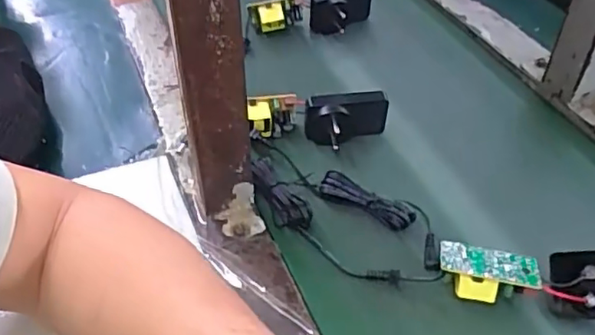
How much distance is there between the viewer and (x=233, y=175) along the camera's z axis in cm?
43.6

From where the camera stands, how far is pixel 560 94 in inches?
21.97

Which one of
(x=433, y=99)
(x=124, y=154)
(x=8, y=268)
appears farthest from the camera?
(x=433, y=99)

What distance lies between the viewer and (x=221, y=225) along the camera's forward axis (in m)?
0.45

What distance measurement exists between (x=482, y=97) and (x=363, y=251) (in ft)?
0.81

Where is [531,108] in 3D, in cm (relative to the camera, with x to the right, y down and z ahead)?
(22.3, -5.7, 57.5)

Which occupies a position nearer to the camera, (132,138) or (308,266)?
(308,266)

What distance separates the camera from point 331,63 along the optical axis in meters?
0.62

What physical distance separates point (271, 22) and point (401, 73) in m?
0.15

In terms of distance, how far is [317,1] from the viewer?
0.63m

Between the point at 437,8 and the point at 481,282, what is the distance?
1.245ft

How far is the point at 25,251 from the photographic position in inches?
13.53

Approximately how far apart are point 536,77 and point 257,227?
32.9 centimetres

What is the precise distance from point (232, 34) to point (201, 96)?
5.2 cm

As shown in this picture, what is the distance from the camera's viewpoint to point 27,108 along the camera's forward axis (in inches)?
20.03

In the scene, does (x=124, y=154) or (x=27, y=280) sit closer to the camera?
(x=27, y=280)

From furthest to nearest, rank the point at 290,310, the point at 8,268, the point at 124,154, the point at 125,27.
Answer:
the point at 125,27 → the point at 124,154 → the point at 290,310 → the point at 8,268

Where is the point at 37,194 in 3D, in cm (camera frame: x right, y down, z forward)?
(-15.6, 1.6, 34.6)

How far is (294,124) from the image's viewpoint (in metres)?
0.54

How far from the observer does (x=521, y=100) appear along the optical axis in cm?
58.5

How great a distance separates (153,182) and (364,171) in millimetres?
185

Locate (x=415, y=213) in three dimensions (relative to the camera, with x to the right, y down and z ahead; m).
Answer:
(0.090, 0.035, 0.460)

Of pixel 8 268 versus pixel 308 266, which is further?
pixel 308 266
